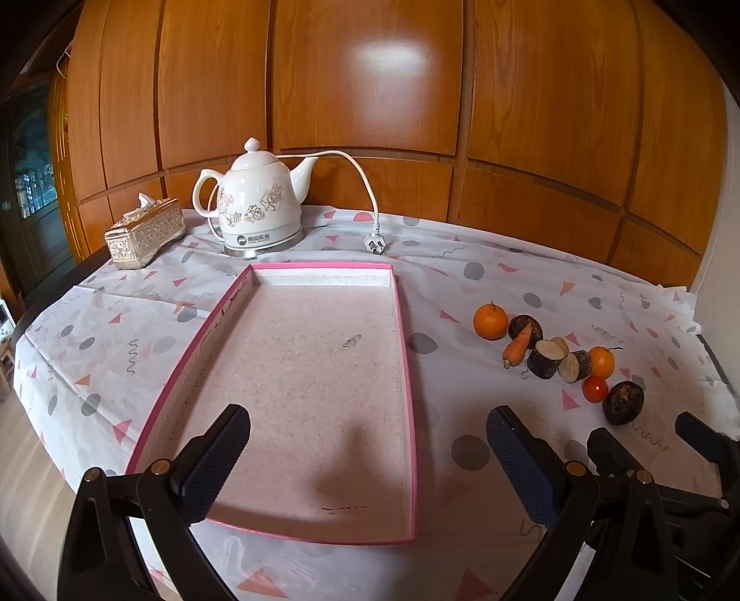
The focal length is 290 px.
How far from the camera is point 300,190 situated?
16.93 inches

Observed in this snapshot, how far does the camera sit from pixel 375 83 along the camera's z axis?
37.4cm

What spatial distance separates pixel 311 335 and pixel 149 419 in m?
0.171

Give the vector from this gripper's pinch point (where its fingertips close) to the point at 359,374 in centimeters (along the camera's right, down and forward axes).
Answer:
(-0.6, 1.0, 10.9)

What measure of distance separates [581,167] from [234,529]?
0.694m

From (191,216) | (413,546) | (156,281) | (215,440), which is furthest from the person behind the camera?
(191,216)

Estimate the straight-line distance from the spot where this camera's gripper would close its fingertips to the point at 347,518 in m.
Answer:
0.087

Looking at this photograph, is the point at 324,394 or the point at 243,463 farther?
the point at 324,394

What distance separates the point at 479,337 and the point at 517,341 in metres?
0.044

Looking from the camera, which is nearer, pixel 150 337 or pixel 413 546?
pixel 413 546

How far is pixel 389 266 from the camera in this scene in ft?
1.103

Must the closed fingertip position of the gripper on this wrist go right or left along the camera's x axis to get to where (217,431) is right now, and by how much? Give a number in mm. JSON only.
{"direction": "left", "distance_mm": 50}

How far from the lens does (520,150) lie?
1.282ft

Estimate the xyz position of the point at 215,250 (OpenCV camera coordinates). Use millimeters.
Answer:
(-278, -131, 458)

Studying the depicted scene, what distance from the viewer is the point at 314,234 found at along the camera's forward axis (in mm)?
495

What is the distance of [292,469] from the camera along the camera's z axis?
0.168 m

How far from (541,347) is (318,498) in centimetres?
24.4

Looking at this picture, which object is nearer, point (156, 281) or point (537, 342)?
point (537, 342)

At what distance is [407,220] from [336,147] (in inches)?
7.94

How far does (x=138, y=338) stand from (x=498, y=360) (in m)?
0.416

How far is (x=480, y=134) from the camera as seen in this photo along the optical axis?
1.298 feet

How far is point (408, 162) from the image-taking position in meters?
0.462

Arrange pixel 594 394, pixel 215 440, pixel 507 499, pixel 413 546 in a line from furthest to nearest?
pixel 594 394, pixel 507 499, pixel 413 546, pixel 215 440

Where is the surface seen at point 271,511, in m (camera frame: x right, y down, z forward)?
(-0.060, 0.119, 0.142)

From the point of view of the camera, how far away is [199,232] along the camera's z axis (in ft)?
1.759

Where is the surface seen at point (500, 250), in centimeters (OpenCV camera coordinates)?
(24.7, -13.3, 47.2)

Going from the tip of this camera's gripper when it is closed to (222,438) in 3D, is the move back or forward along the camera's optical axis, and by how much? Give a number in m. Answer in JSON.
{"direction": "back", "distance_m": 0.050}
